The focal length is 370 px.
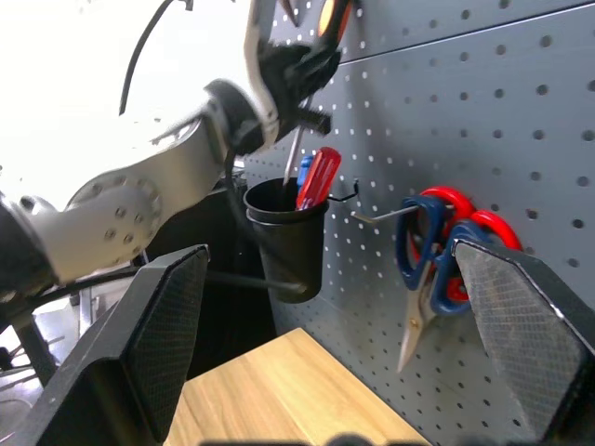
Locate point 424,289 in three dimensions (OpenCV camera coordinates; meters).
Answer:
(0.107, 0.053, 0.297)

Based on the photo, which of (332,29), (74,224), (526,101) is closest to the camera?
(74,224)

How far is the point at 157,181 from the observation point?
0.20 meters

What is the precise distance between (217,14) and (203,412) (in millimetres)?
470

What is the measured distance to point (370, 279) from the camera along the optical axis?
394 mm

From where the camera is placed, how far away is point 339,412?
1.482ft

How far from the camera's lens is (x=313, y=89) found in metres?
0.28

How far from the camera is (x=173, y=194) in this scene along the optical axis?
213 mm

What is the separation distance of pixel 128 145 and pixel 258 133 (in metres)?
0.08

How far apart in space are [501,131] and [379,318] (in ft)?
0.80

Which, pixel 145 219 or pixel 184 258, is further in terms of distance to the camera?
pixel 145 219

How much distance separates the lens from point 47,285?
0.18 metres

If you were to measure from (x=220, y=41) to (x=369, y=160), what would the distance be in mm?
170

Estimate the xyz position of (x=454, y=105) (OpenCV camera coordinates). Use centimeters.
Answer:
(10.8, -8.0, 24.3)

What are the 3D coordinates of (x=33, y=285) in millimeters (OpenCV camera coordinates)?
(-123, 29, 173)

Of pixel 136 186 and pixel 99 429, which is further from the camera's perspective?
pixel 136 186

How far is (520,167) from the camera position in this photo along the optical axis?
21.7 centimetres

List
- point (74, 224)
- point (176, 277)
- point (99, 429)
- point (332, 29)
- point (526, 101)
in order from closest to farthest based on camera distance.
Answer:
point (99, 429)
point (176, 277)
point (74, 224)
point (526, 101)
point (332, 29)

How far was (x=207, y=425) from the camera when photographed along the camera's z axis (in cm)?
46.6

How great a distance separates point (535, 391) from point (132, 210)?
188 millimetres

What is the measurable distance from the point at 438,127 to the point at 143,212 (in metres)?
0.20

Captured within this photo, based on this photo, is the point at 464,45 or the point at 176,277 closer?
the point at 176,277

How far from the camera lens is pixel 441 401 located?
1.164 ft
